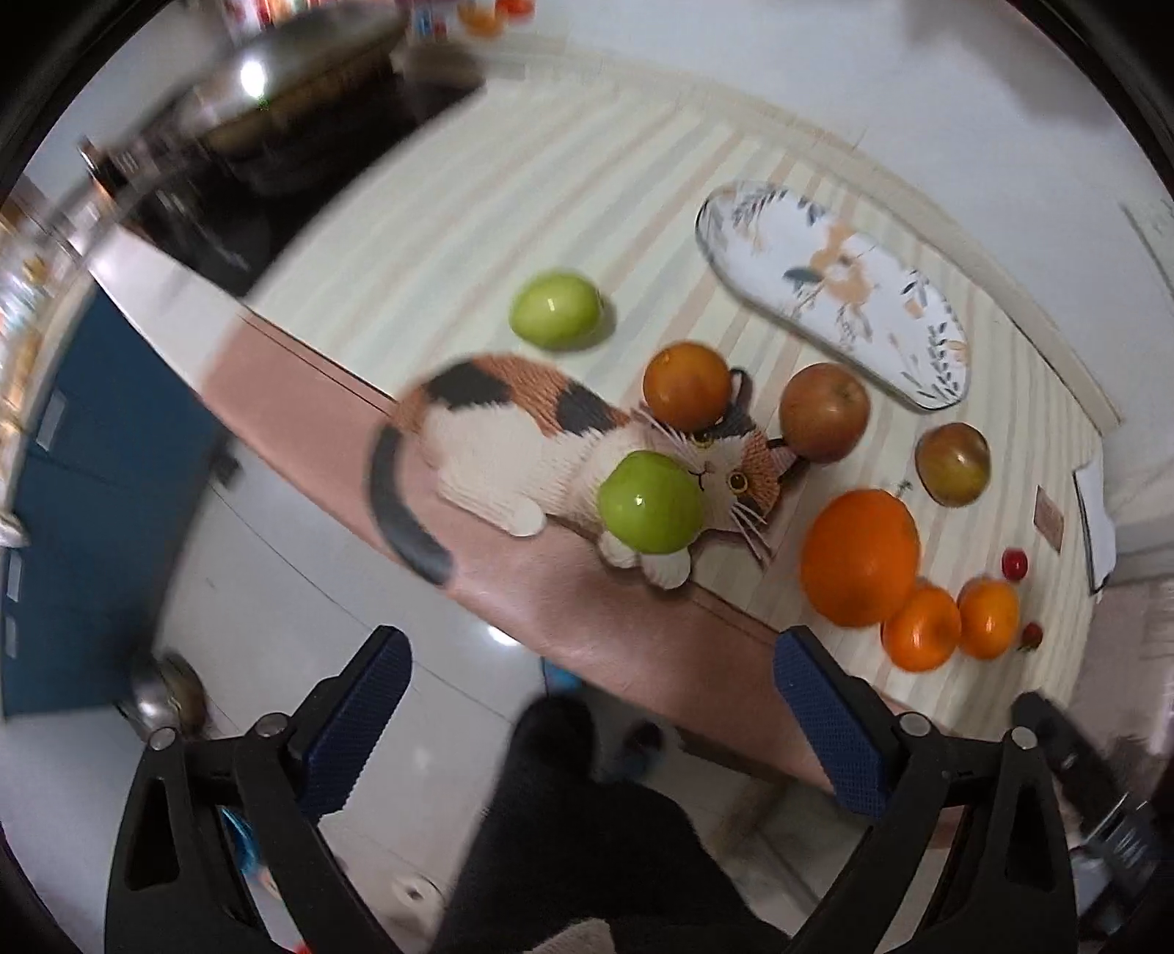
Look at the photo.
Of the big orange at pixel (862, 548) or the green apple at pixel (650, 501), which would a right-moving sweep hit last? the big orange
If the picture stays fixed, which way must the frame move to put the flowered oval plate at pixel (780, 249) in the centre, right or left? right
If I want a cropped picture showing the big orange at pixel (862, 548) without the green apple at pixel (650, 501), should I cut from the right or left side? left
If this photo were cropped to just its left half, would most of the flowered oval plate at pixel (780, 249) survive the crop? no
